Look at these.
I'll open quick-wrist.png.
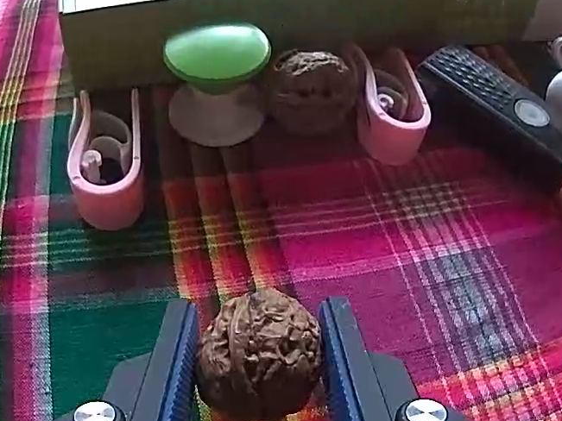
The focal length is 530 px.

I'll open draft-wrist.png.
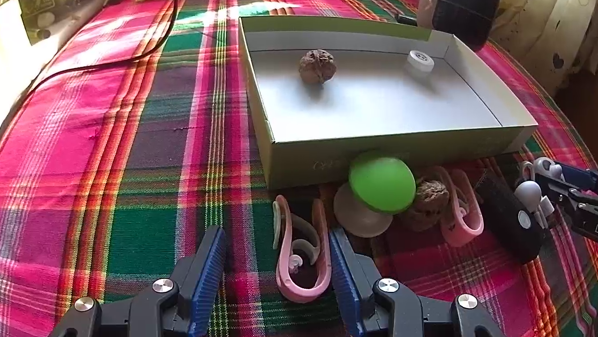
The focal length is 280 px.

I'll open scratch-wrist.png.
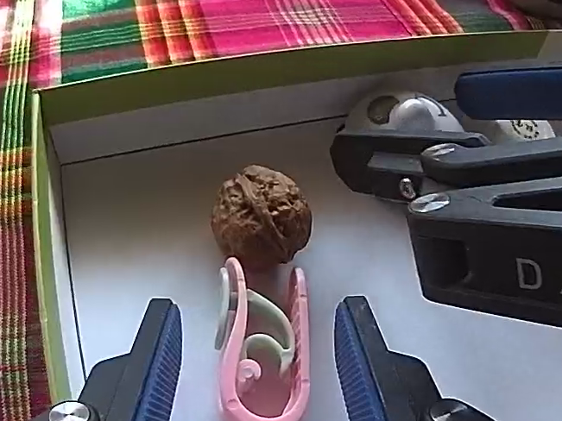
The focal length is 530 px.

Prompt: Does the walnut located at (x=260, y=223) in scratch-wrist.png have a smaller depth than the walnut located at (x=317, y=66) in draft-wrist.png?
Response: yes

